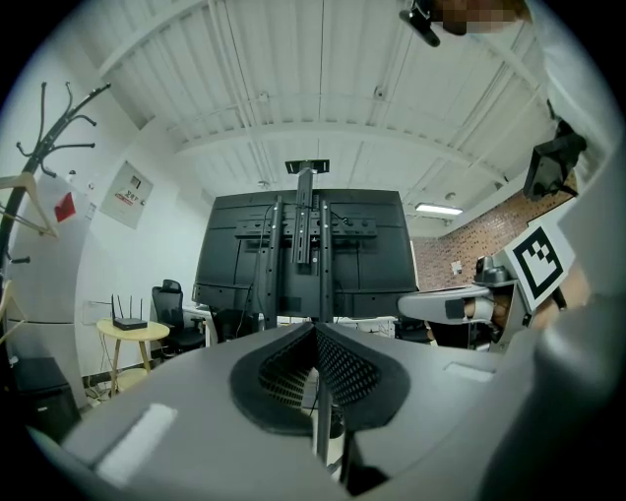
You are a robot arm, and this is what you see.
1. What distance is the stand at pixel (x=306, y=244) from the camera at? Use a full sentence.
Along the camera's viewing axis, the stand at pixel (x=306, y=244) is 0.611 m out.
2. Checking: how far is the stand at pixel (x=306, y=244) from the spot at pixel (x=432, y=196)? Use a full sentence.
In the real scene, the stand at pixel (x=306, y=244) and the spot at pixel (x=432, y=196) are separated by 3.260 m, point to point.
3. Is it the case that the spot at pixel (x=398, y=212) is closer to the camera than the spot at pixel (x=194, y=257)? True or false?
true
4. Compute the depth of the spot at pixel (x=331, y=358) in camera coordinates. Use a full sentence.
As far as I can tell, the spot at pixel (x=331, y=358) is 0.080 m from the camera.
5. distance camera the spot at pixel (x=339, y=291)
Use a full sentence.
From where the picture was taken, the spot at pixel (x=339, y=291) is about 0.625 m away.
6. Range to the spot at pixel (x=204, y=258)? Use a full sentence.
The spot at pixel (x=204, y=258) sits 0.727 m from the camera.
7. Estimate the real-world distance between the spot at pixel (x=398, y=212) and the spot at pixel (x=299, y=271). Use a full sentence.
The segment joining the spot at pixel (x=398, y=212) and the spot at pixel (x=299, y=271) has a length of 0.613 m.
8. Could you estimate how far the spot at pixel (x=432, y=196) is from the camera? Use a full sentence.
The camera is separated from the spot at pixel (x=432, y=196) by 2.458 m.
